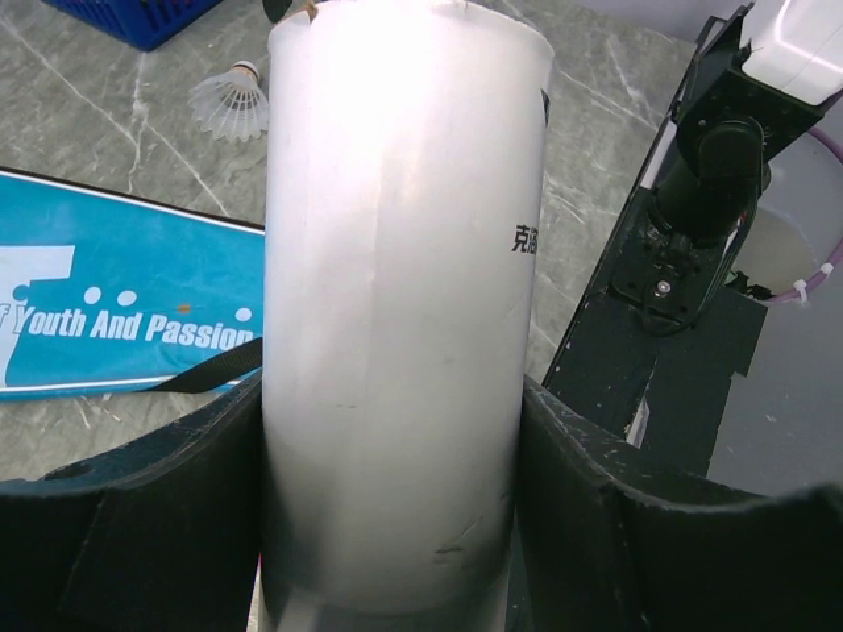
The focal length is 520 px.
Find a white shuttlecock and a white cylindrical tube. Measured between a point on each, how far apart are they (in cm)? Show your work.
White shuttlecock: at (229, 104), depth ≈ 47.7 cm
White cylindrical tube: at (408, 119), depth ≈ 8.9 cm
Offset in the image plane ≈ 24.1 cm
Depth offset = 47.7 - 8.9 = 38.8 cm
Straight-line distance = √(offset in the image plane² + depth offset²) = √(24.1² + 38.8²) = 45.7 cm
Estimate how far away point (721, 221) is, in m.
0.373
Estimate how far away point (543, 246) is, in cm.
41.3
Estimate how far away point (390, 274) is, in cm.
9.1
